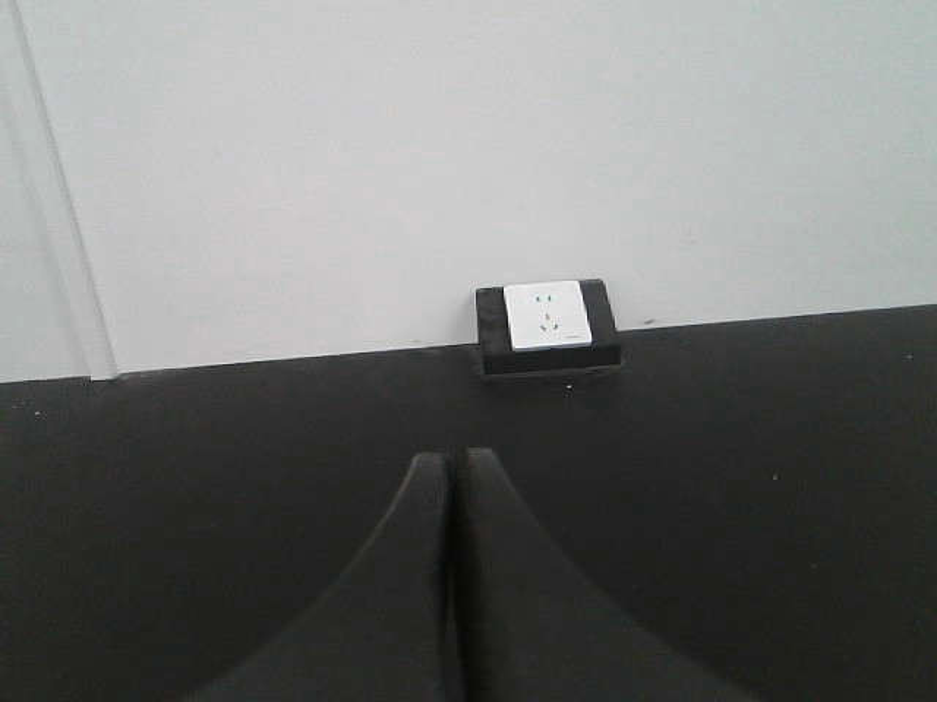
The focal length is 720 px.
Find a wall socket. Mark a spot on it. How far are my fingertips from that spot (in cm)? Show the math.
Where the fingertips would meet: at (453, 497), depth: about 12.0 cm
Wall socket: at (548, 318), depth: about 77.7 cm
Ahead = object depth - fingertip depth = 77.7 - 12.0 = 65.7 cm
Right of the fingertips: about 10.3 cm
Down from the fingertips: about -3.0 cm
Total distance = sqrt(ahead^2 + right^2 + down^2) = sqrt(65.7^2 + 10.3^2 + (-3.0)^2) = 66.6 cm
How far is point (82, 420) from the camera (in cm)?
72.7
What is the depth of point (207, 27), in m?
0.695
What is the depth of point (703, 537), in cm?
50.0
